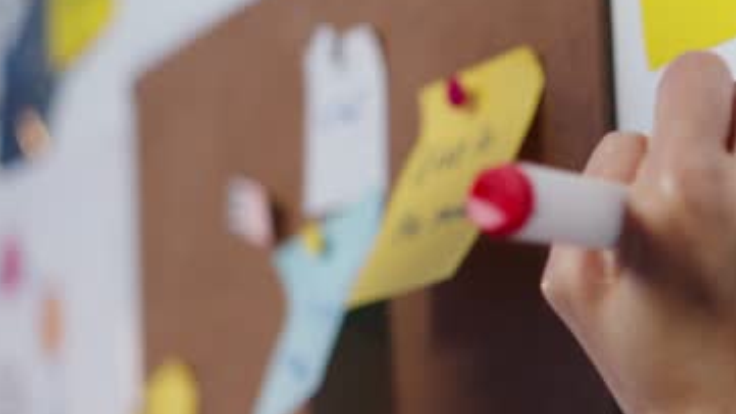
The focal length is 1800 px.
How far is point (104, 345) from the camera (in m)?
0.737
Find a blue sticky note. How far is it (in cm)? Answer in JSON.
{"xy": [312, 311], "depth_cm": 57.0}
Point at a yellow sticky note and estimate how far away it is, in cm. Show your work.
Position in the image: (449, 174)
Opposite edges: (355, 306), (520, 47)
Size in the image = √((520 - 355)² + (306 - 47)²) = 307 px
Physical size ≈ 8.6 cm
Distance from the camera = focal length · physical size / size in the image = 1800 · 8.6 / 307 = 50.4 cm
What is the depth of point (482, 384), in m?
0.515
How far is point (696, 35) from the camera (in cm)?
46.4
